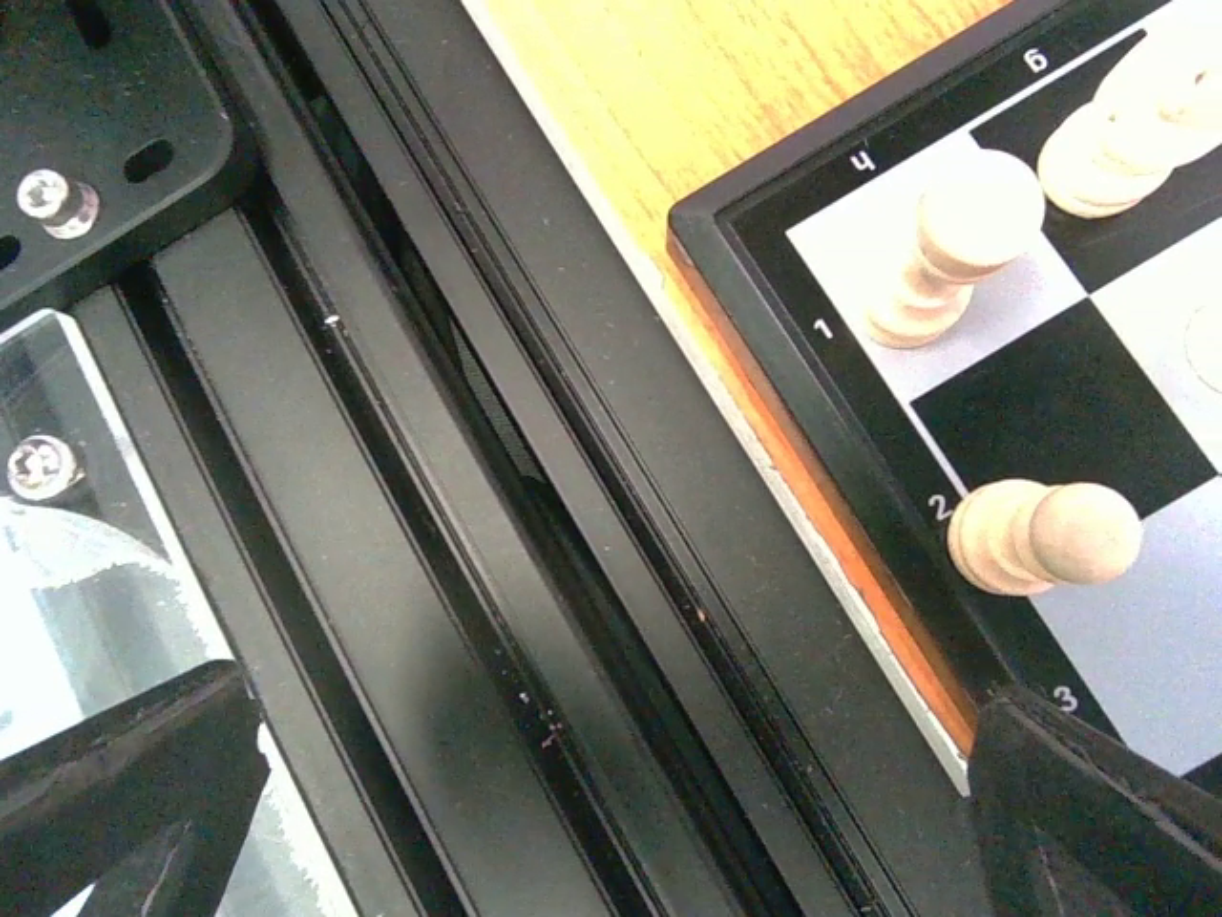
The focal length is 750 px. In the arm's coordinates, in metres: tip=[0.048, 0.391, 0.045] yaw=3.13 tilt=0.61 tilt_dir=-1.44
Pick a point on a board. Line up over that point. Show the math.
Board: at (1066, 381)
Where the gripper would land: (646, 674)
Error right in the image ≈ 0.064 m
Error up in the image ≈ 0.048 m
Image right, in the arm's axes = (cos(yaw), sin(yaw)) = (cos(3.13), sin(3.13)) = (-1.000, 0.012)
Image up, in the arm's axes = (-sin(yaw), cos(yaw)) = (-0.012, -1.000)
Move = error right × image right + error up × image up = 0.064 × (-1.000, 0.012) + 0.048 × (-0.012, -1.000) = (-0.065, -0.047) m
Goal = tip + move = (0.048, 0.391) + (-0.065, -0.047) = (-0.017, 0.344) m
Length of the move = √((-0.065)² + (-0.047)²) = 0.080 m
Lined up before moving (within 0.02 m)? 0.080 ≥ 0.02, so no
